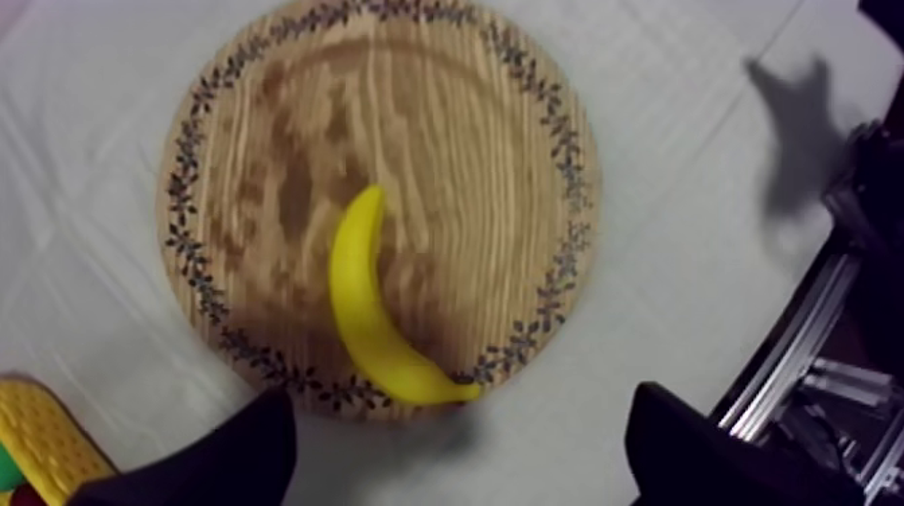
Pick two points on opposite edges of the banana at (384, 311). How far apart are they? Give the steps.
True span: about 13.9 cm
Opposite edges: (339, 220), (432, 406)
Span in pixels = sqrt((432 - 339)^2 + (406 - 220)^2) = 208 px
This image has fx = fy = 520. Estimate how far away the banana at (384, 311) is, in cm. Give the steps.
Distance from the camera = focal length * true span / span in pixels = 520 * 13.9 / 208 = 34.8 cm
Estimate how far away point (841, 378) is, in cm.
33.1
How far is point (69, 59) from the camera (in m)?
0.35
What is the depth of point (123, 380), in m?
0.35
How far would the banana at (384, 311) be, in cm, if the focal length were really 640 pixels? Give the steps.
Distance from the camera = focal length * true span / span in pixels = 640 * 13.9 / 208 = 42.8 cm
